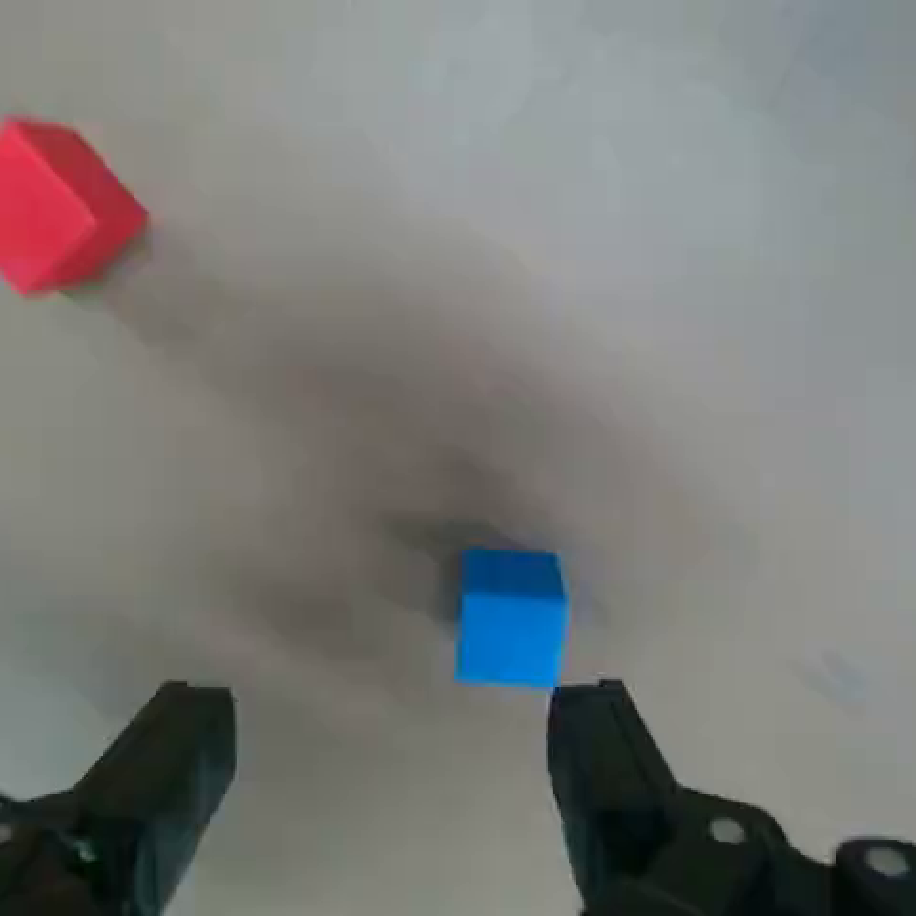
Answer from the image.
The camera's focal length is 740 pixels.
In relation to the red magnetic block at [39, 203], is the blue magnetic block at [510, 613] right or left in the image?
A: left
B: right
B
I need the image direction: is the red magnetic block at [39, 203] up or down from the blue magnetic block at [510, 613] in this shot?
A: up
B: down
A
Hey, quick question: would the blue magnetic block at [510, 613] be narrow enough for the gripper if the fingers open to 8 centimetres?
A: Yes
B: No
A
